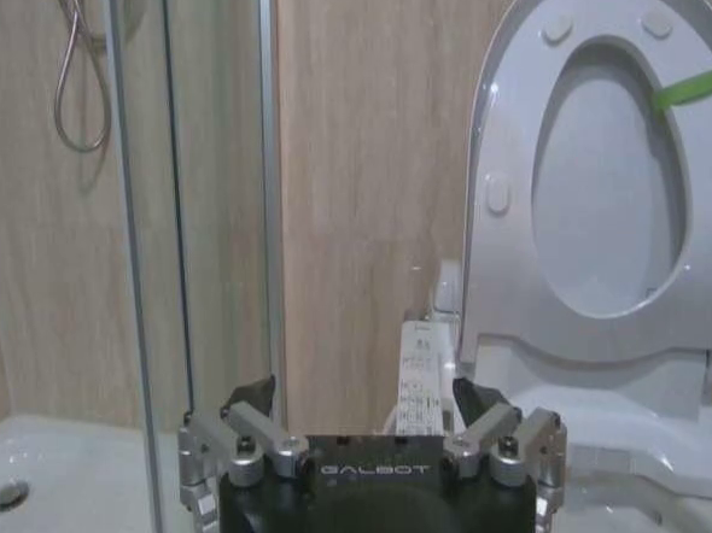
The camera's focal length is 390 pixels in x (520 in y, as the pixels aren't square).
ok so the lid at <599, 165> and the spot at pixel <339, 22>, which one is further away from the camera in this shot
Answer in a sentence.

The spot at pixel <339, 22> is further away.

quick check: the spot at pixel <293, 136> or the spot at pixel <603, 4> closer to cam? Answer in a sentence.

I'd say the spot at pixel <603, 4>.

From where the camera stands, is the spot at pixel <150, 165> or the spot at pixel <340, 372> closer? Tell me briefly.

The spot at pixel <150, 165>, it seems.

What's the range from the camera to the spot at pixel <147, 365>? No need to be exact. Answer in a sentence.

I'd estimate 23 inches.

